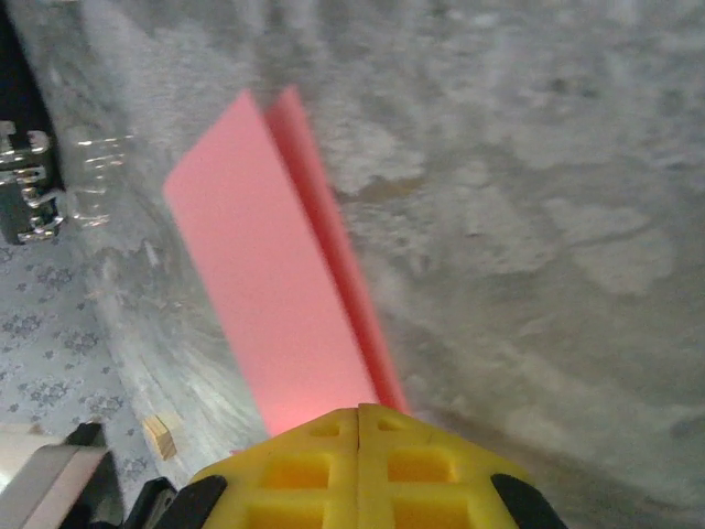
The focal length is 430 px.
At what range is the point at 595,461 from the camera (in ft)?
0.228

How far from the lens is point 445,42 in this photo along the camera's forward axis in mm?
66

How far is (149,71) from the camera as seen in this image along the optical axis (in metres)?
0.167

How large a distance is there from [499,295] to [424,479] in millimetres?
34

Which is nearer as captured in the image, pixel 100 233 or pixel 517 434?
pixel 517 434

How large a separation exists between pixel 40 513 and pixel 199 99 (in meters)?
0.134

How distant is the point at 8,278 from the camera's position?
2.155 feet

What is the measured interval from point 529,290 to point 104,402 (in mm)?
808

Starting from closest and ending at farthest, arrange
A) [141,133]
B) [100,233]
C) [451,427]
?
[451,427] < [141,133] < [100,233]

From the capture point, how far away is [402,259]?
9.0cm

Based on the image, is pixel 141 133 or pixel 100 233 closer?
pixel 141 133

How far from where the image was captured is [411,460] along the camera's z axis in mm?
72

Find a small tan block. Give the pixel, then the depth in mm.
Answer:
(161, 436), 446 mm

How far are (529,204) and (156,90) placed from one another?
0.158 meters

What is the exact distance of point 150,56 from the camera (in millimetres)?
162

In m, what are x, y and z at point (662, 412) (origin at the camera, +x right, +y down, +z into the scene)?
(0.043, 0.020, 0.059)

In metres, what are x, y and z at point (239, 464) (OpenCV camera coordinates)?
(-0.018, 0.031, 0.067)

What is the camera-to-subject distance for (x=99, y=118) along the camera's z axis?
0.837 ft
